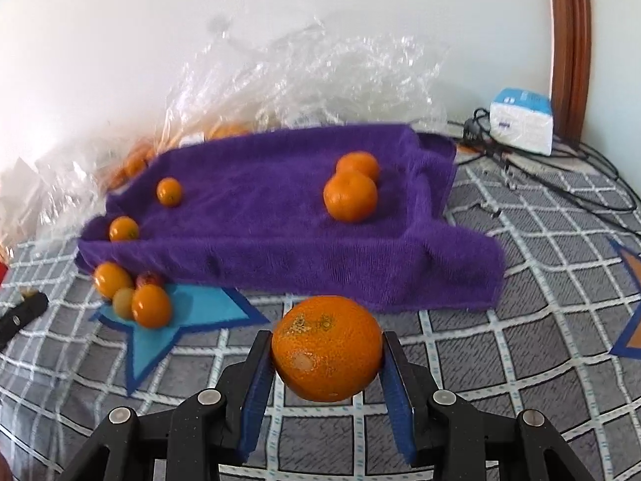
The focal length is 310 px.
Judging by eye, the large orange at x=327, y=341 is 9.8 cm from the camera.
The vector from the purple towel at x=250, y=224 to the large orange at x=327, y=341 has a length of 18.8 cm.
To fit around the large orange at x=327, y=341, the fingers should spread 3.8 cm.
